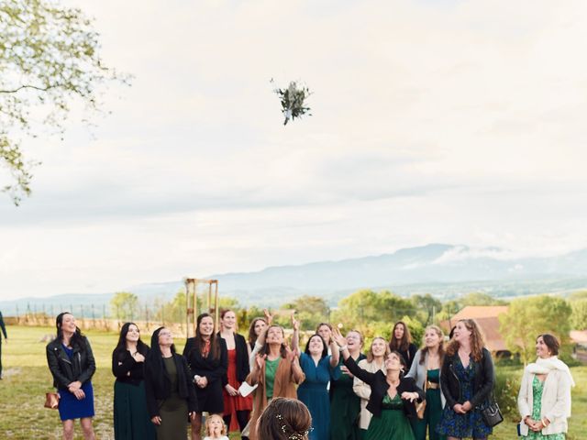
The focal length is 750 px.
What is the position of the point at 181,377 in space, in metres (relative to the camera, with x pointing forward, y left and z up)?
(8.43, 1.26, -1.76)

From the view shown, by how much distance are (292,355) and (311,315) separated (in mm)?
34597

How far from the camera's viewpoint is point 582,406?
936 inches

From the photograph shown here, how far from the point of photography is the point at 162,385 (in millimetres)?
8359

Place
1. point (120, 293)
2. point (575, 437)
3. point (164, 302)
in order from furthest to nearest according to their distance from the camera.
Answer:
point (120, 293) > point (164, 302) > point (575, 437)

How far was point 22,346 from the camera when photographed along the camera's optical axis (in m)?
30.1

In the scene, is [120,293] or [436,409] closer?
[436,409]

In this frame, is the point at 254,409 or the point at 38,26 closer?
the point at 254,409

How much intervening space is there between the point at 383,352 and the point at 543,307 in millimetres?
34621

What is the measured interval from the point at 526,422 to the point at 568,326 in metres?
37.6

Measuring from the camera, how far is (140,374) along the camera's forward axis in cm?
897

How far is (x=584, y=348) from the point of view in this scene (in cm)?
4156

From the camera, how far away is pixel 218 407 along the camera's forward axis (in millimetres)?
9125

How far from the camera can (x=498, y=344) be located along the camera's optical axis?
37.2 m

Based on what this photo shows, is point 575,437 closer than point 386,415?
No

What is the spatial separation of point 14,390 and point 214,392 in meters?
10.1

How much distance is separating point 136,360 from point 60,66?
30.0 ft

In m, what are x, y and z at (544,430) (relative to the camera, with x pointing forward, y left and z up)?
(7.78, -2.59, -2.17)

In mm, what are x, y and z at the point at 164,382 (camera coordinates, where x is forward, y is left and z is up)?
(8375, 1430, -1807)

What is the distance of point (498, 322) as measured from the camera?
40.6 m

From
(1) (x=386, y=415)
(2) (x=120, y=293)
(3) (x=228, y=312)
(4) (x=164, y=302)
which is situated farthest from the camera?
(2) (x=120, y=293)

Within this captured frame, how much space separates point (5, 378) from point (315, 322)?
21.1m

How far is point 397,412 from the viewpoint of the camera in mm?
7773
